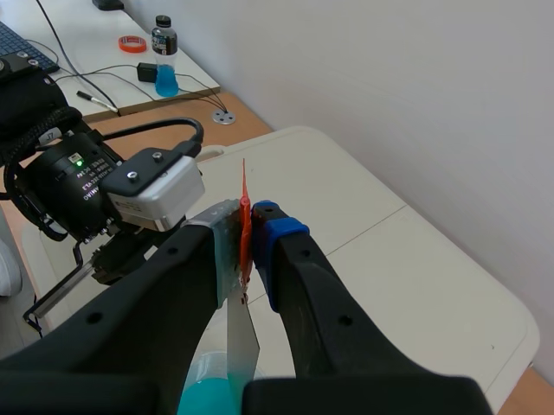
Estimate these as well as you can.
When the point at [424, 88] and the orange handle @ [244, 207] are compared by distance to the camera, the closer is the orange handle @ [244, 207].
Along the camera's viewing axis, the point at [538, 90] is 51.3 cm out.
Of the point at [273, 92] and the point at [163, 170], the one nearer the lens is the point at [163, 170].
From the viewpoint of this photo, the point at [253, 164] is 60.8 cm away.
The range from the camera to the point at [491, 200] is 62.9 cm.
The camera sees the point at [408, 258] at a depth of 53.1 cm.
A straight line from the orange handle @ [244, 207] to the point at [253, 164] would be 49.4 cm long.
